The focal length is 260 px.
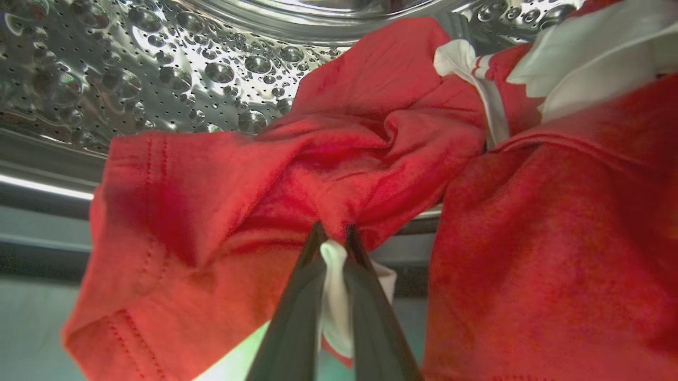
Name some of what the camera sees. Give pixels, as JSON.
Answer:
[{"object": "red clothes", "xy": [371, 138]}]

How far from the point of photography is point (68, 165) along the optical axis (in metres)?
0.09

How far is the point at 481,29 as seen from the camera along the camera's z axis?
24.0 centimetres

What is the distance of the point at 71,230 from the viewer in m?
0.08
